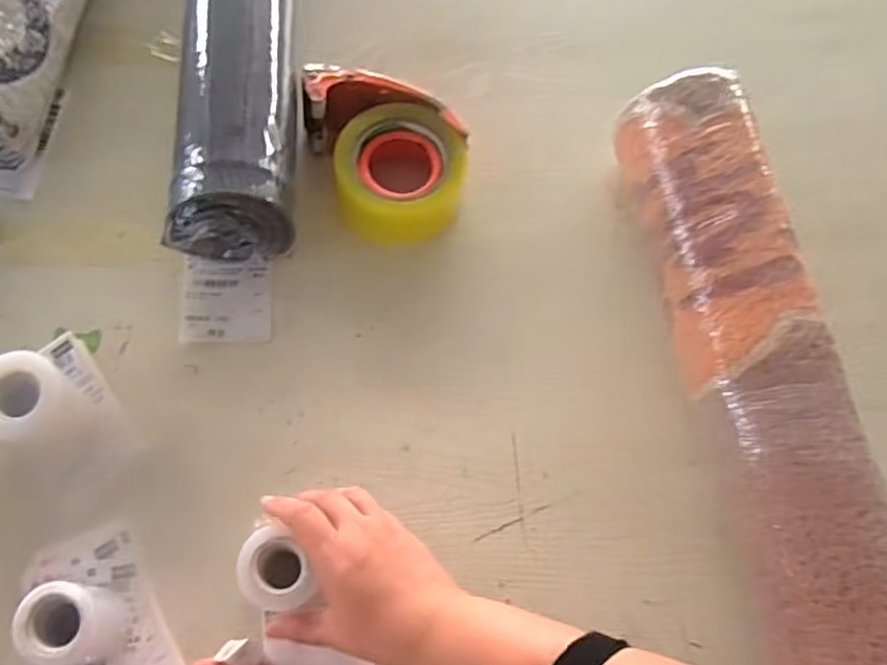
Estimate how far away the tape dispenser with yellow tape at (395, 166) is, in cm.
56.4
